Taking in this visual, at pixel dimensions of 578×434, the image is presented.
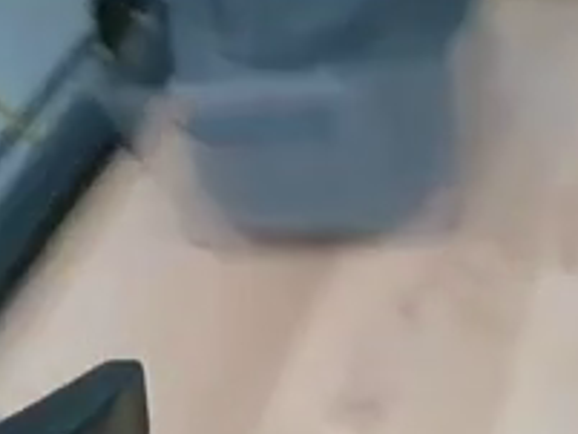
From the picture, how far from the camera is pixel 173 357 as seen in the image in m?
0.421

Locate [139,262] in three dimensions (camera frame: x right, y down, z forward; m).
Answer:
(-0.074, 0.023, 0.470)

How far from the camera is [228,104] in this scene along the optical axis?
0.417m

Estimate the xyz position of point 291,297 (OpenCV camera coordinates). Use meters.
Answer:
(0.002, 0.037, 0.430)

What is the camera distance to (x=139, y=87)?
0.563 metres

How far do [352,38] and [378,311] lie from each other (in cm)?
12.2

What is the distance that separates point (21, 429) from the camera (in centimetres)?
8.7

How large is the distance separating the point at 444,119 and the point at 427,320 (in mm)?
93

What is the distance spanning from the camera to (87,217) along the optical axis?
50.5 centimetres

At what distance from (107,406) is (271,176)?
0.323 metres

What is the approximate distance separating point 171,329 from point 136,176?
118mm

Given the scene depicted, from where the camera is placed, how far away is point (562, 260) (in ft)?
1.330

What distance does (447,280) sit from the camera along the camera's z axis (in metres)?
0.414

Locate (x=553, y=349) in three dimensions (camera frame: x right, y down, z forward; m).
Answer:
(0.108, 0.054, 0.374)

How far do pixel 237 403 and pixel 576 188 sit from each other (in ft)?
0.611

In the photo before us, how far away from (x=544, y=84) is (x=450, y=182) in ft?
0.305

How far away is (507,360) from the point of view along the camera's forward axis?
37.6cm

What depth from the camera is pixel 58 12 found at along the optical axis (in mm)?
2455
